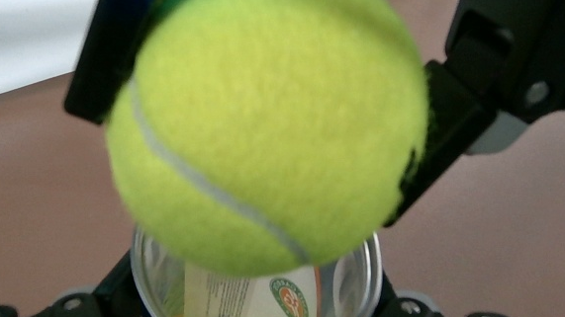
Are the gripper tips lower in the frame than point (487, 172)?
Yes.
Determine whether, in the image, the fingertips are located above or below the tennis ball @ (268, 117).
The fingertips appear below the tennis ball @ (268, 117) in the image.
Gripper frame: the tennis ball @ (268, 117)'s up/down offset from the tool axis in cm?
That's 7.2 centimeters up, gripper frame.
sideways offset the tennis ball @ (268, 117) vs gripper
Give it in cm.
0.9 centimeters to the right, approximately.
